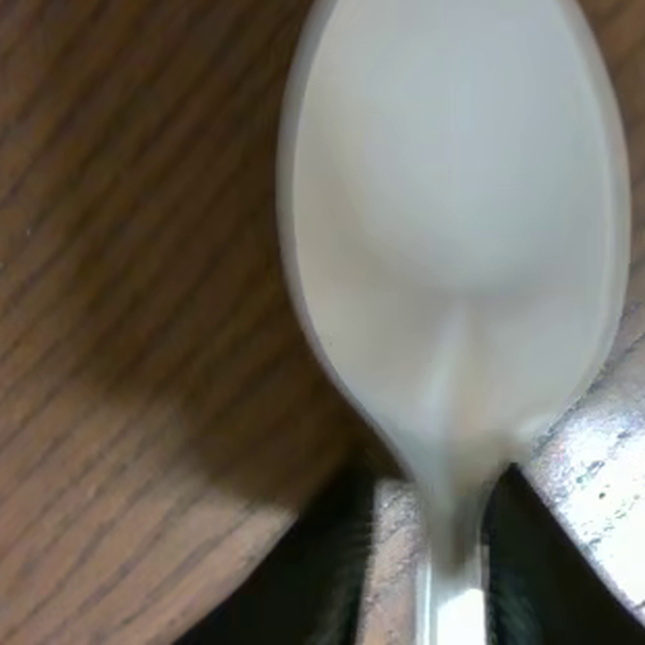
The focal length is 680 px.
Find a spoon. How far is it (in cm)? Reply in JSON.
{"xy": [457, 177], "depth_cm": 7.9}
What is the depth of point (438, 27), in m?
0.07
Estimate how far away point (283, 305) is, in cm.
8.8
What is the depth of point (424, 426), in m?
0.09
